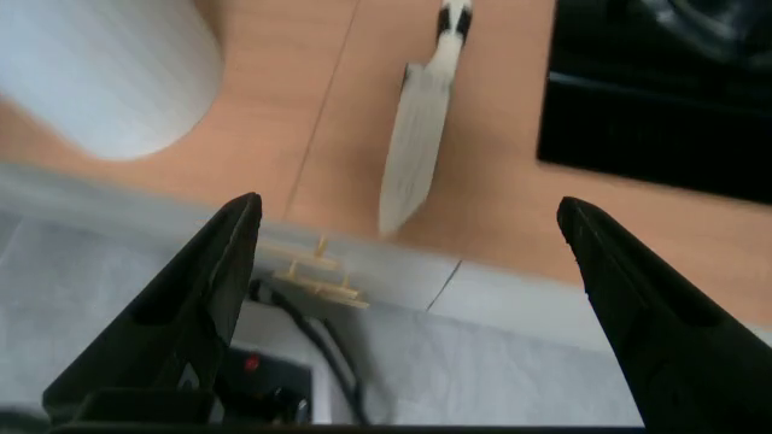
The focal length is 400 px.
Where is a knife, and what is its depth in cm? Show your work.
Position in the image: (420, 144)
Edge pixels: (397, 111), (444, 122)
Apparent span = sqrt((444 - 397)^2 + (122 - 111)^2) = 48 px
Real span ≈ 4.4 cm
Distance from the camera = focal length * real span / apparent span = 400 * 4.4 / 48 = 36.7 cm
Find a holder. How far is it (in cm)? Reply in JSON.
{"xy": [109, 72], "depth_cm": 27.1}
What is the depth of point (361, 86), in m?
0.38
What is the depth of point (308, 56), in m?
0.40
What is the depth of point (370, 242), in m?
0.34
